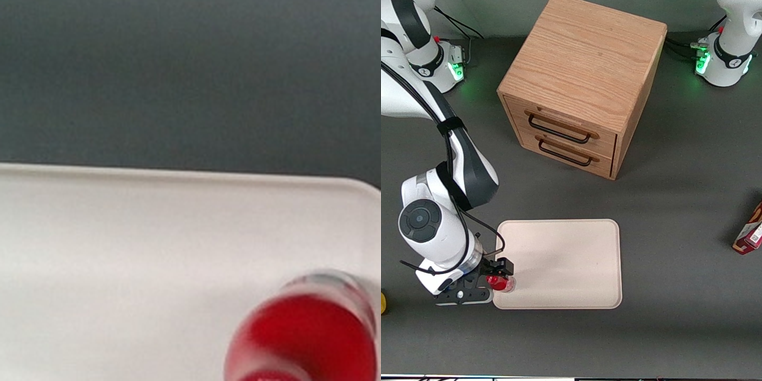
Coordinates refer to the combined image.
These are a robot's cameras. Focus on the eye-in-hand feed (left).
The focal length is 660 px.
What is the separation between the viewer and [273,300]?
0.22m

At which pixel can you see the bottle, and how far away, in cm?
[295, 380], 15.5 cm

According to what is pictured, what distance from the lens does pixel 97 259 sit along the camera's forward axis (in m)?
0.35

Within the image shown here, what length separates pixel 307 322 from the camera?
202mm

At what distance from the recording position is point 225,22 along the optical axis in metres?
0.34

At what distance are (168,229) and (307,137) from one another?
85mm

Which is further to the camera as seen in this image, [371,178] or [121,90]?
[121,90]

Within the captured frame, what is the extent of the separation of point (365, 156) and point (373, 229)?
0.123 feet

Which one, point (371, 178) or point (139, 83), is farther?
point (139, 83)

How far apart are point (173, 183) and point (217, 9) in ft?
0.30

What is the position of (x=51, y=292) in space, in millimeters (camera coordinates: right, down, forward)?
(-70, 53, 357)

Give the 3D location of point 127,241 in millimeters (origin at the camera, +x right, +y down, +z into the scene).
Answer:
(-31, 26, 348)

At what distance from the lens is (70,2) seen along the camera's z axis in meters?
0.36

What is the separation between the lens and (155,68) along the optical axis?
1.150ft

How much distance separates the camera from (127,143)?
0.35 meters

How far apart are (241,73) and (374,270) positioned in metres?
0.12

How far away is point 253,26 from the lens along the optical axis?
0.34 metres
